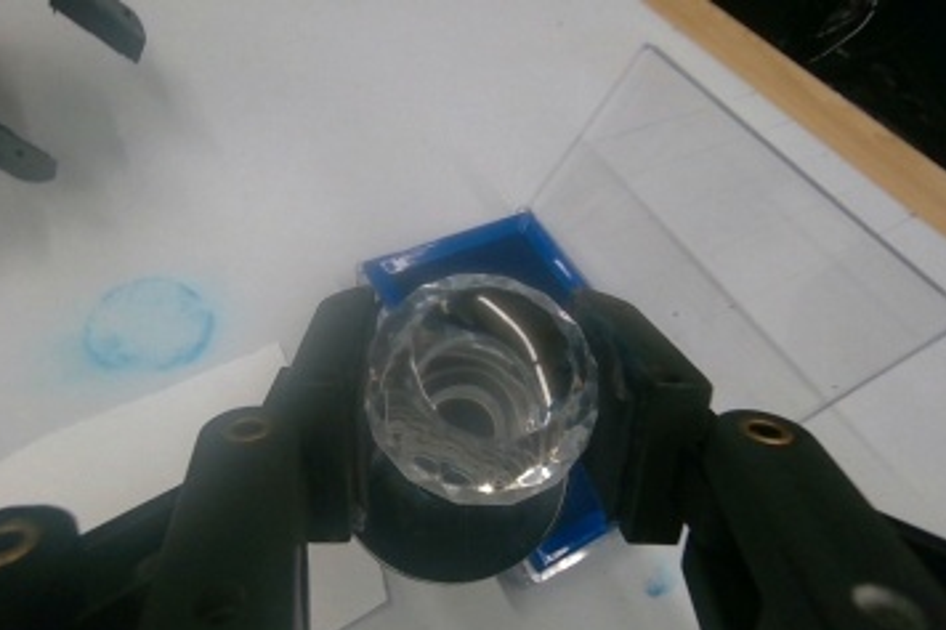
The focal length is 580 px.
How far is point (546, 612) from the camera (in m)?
0.186
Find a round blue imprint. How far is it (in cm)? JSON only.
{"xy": [150, 328], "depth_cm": 22.8}
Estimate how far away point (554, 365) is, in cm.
8.1
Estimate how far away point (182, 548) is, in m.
0.052
